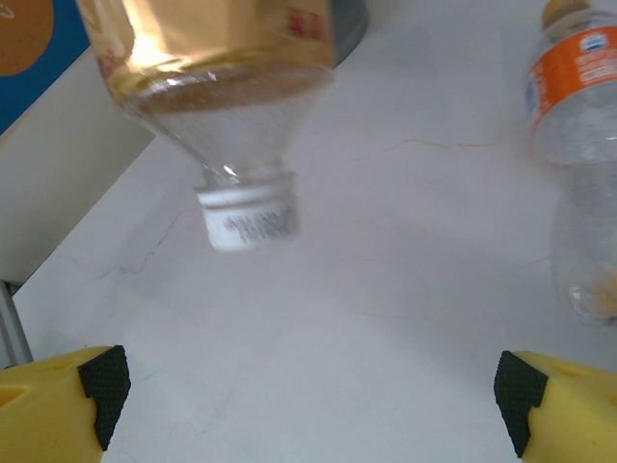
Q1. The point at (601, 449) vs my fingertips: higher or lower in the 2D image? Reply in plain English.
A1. The point at (601, 449) is lower in the 2D image.

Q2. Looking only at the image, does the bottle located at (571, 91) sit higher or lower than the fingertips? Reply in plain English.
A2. In the image, the bottle located at (571, 91) appears higher than the fingertips.

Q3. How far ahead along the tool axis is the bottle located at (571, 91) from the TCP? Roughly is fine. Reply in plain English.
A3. 164 millimetres more.

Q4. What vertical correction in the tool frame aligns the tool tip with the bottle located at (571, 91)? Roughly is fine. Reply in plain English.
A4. Just 47 millimetres up.

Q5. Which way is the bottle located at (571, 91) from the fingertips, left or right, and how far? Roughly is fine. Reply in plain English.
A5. It comes to 151 millimetres to the right.

